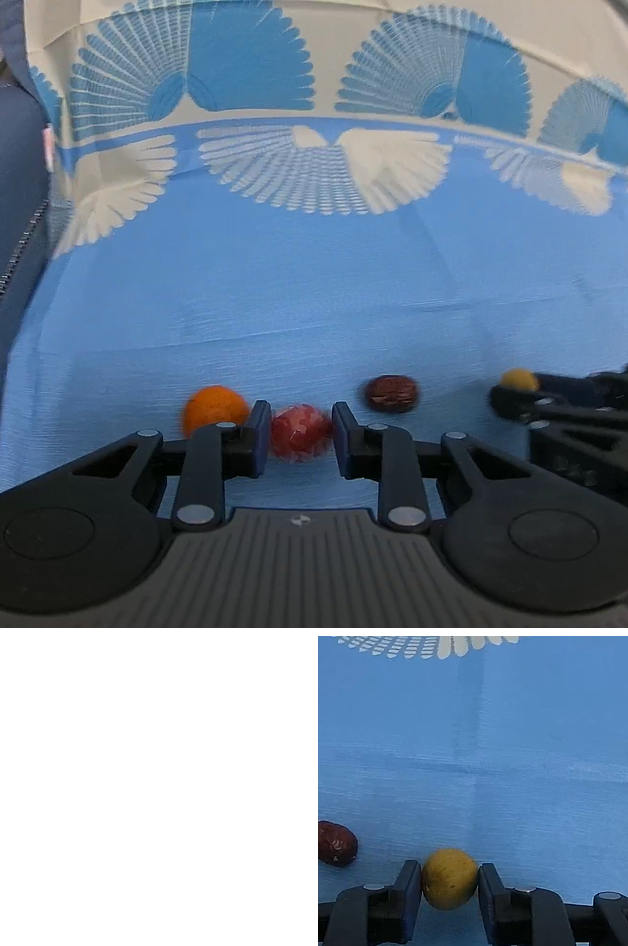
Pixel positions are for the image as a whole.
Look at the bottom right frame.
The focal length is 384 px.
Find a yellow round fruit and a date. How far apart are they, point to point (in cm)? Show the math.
Yellow round fruit: pixel (450, 880), depth ≈ 13.4 cm
Date: pixel (329, 841), depth ≈ 19.0 cm
Difference across the image ≈ 6.3 cm
Depth difference = 19.0 − 13.4 = 5.6 cm
Distance = √(difference across the image² + depth difference²) = √(6.3² + 5.6²) = 8.4 cm
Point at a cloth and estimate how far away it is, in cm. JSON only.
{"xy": [556, 746], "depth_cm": 22.3}
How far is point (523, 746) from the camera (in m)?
0.226
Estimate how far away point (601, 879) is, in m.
0.173
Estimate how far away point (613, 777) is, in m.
0.206
